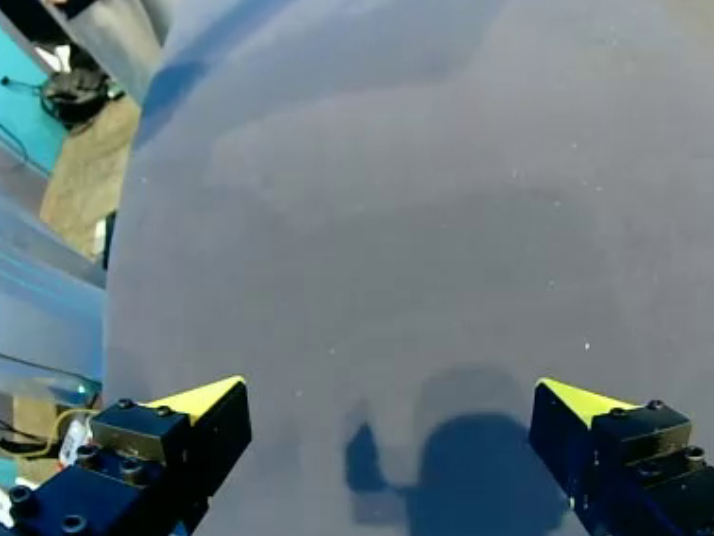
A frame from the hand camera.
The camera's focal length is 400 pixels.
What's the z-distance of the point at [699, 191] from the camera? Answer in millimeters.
221 mm

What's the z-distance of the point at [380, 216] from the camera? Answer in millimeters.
289 mm

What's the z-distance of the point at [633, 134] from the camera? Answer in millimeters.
251 mm

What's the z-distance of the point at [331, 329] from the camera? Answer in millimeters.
271 mm

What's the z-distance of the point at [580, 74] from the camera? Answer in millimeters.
282 mm

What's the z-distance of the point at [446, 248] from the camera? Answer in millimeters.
267 mm

